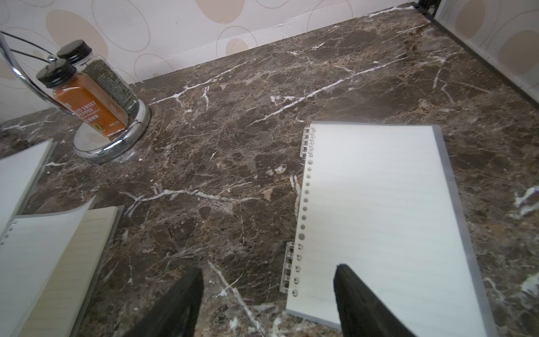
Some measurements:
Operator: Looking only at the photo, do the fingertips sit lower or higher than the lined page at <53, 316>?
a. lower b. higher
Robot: b.
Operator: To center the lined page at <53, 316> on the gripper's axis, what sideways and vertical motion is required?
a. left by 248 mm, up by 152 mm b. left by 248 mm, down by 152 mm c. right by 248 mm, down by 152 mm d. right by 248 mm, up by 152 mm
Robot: b.
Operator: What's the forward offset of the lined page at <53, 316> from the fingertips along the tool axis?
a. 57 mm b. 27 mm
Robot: a.
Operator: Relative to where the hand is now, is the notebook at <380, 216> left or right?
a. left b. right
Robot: b.
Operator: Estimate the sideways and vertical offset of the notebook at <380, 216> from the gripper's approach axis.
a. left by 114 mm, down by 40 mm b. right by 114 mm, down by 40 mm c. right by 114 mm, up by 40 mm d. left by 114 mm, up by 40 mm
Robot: b.
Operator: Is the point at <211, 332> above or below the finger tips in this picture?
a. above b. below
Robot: b.
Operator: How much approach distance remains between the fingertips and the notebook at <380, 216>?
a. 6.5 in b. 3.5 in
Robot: b.
